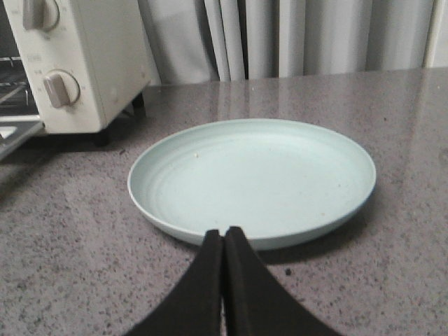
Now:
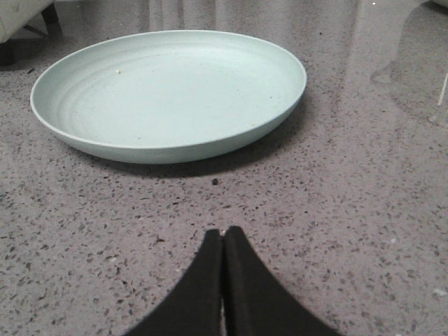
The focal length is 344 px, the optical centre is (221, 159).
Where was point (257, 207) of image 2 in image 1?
[331, 303]
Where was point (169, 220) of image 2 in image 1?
hidden
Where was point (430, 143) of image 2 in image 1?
out of view
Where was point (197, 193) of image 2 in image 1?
hidden
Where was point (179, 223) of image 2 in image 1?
hidden
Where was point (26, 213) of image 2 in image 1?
[120, 290]
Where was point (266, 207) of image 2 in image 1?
[341, 304]
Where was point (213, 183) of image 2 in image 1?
[286, 273]
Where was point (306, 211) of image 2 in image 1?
[382, 312]
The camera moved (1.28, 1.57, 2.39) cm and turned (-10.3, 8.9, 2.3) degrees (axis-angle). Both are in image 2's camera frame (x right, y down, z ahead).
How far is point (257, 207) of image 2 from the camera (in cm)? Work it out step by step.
In image 1: (331, 303)
Lens distortion: small
With the camera's turn undone = (331, 303) rotated by (10.3, -8.9, -2.3) degrees = (274, 228)
Disparity in y = 228 - 207 = 21 px
Pixels from centre = 228 - 159 = 69 px
Depth = (focal length * move down - pixels from centre * move ahead) / disparity = (344 * 1.57 - 69 * 2.39) / 21 = (540.08 - 164.91) / 21 = 375.17 / 21 = 17.9 cm
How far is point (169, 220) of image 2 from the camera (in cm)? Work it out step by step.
In image 1: hidden, so can't triangulate
Estimated depth ≈ 18.1 cm
